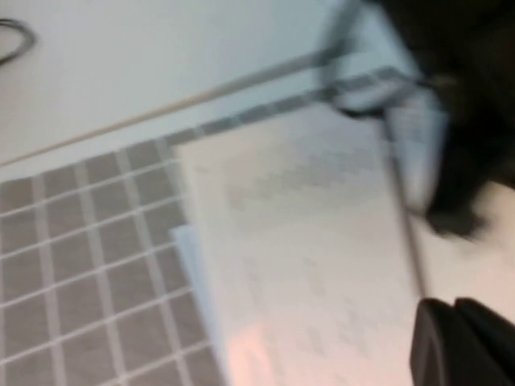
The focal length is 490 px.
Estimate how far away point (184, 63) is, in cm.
55.6
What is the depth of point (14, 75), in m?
0.565
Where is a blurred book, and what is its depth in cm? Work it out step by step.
Pixel: (306, 242)
Endpoints: (205, 278), (404, 236)
Size in the image = √((404 - 205)² + (278 - 236)²) = 203 px
Actual size ≈ 14.9 cm
Depth = focal length × actual size / size in the image = 490 × 14.9 / 203 = 36.0 cm
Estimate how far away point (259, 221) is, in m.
0.392
